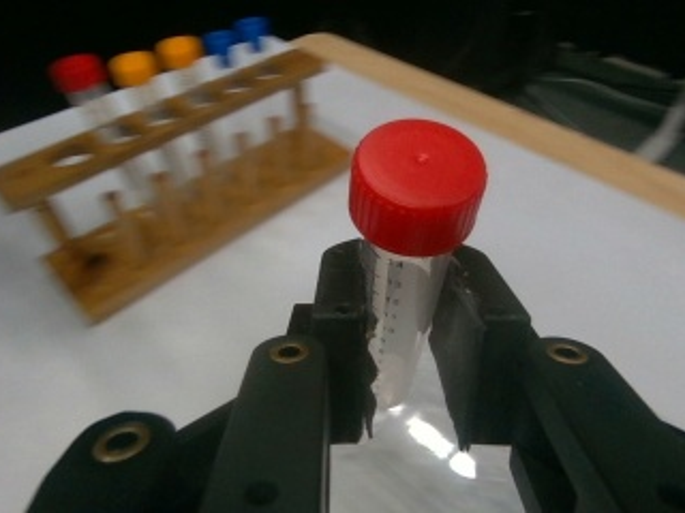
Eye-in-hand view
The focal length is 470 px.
Prompt: Depth estimate for the wooden rack at [168, 182], please. Use meters. Format: JSON
Response: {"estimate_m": 0.286}

Prompt: Depth estimate for the tube at [401, 321], please. Use meters. Format: JSON
Response: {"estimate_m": 0.086}

Prompt: Depth estimate for the surface at [142, 67], please. Use meters. Format: JSON
Response: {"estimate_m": 0.269}

Prompt: Depth estimate for the surface at [3, 370], please. Use meters. Format: JSON
Response: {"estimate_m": 0.274}

Prompt: Depth estimate for the surface at [660, 35], please. Use meters. Format: JSON
Response: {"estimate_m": 1.764}

Prompt: Depth estimate for the surface at [484, 362], please. Use meters. Format: JSON
Response: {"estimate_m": 0.074}

